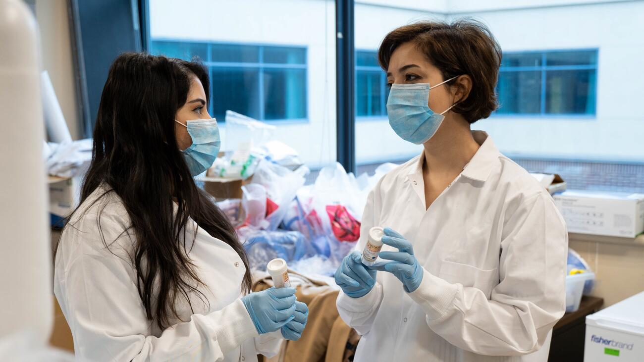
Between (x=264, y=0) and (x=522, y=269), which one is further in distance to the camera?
(x=264, y=0)

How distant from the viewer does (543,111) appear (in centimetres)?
316

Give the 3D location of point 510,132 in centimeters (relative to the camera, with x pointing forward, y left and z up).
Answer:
(329, -113, 29)

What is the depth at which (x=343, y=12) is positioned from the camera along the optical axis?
376 centimetres

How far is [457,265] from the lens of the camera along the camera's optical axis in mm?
1406

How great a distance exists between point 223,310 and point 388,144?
271 cm

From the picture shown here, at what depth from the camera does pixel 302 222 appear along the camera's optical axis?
10.4 feet

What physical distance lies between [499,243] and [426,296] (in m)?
0.23

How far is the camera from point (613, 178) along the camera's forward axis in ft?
9.70

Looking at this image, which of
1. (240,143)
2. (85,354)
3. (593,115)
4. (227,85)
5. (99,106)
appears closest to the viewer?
(85,354)

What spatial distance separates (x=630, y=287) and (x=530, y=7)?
1.59m

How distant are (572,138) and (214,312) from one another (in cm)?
247

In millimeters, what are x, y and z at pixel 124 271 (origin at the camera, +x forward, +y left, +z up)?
(1198, 431, -196)

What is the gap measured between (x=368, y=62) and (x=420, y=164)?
2353 mm

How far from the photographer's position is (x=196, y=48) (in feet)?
14.4

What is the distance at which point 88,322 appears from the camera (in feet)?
3.79

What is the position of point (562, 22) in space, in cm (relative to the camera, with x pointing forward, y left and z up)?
(301, -132, 87)

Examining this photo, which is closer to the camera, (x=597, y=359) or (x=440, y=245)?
(x=440, y=245)

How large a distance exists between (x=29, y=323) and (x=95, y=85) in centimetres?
493

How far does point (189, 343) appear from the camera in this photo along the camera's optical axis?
1225 millimetres

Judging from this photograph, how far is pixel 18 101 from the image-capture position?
27cm

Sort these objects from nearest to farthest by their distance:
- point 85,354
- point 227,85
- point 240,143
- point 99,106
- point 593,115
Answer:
point 85,354 < point 99,106 < point 593,115 < point 240,143 < point 227,85

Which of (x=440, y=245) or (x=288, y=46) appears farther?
(x=288, y=46)
